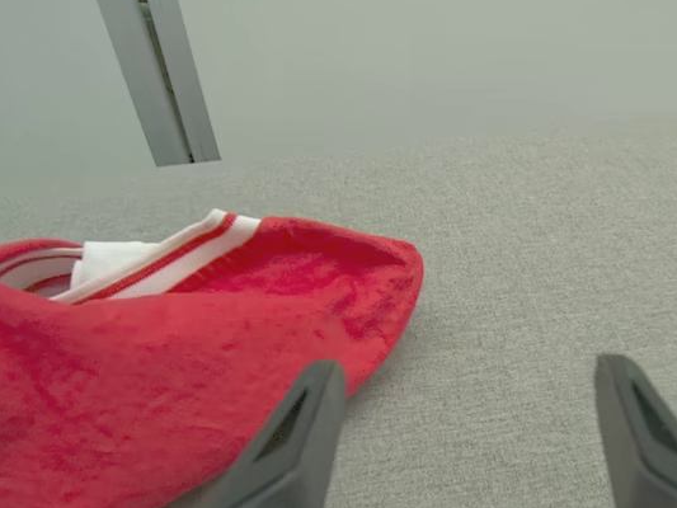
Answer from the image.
How far away does point (210, 440) sit from the point where this was shot in inches? A rough figure will do. Answer: 8
Is point (333, 167) nearer the camera than point (198, 276), or is it the reverse? Answer: point (198, 276)
Give the depth of point (249, 169) relative to the camera. Give it in inches. A rough figure will do. Answer: 18
